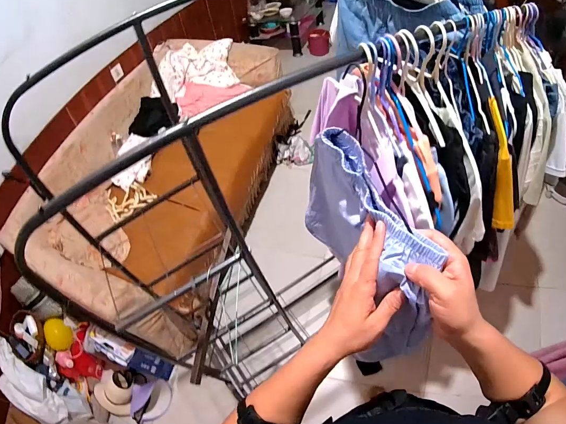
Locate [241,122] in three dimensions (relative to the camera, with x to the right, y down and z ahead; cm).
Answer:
(-19.9, -41.4, 147.5)

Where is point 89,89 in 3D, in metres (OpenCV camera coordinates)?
(-1.223, -0.726, 1.643)

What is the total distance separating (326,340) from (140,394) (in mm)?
1492

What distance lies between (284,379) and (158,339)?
1.037 meters

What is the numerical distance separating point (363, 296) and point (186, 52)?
2.241m

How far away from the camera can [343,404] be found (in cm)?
120.3

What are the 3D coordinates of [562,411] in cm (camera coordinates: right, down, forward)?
(32.0, 25.1, 22.1)

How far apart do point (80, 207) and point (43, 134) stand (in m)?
0.490

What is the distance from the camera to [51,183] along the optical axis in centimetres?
128.2

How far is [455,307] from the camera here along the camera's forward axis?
0.269m

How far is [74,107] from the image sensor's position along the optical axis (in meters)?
1.560

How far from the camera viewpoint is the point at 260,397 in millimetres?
347

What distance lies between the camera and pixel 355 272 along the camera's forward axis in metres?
0.356

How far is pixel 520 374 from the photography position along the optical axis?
0.258 metres

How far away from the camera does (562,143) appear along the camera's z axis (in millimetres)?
593

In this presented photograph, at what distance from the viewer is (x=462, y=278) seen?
276mm
